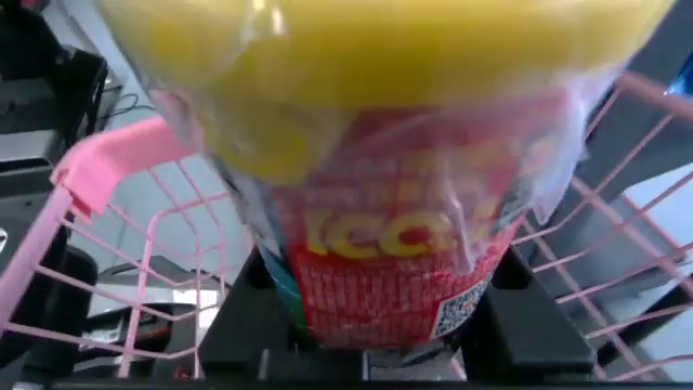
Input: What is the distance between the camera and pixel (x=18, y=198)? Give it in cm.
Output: 37.6
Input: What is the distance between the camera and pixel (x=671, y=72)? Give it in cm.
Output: 29.2
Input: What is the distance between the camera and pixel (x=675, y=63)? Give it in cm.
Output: 28.7
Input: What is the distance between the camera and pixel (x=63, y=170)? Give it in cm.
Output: 19.9
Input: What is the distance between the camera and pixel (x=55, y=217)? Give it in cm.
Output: 18.3
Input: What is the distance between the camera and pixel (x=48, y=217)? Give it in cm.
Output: 18.0
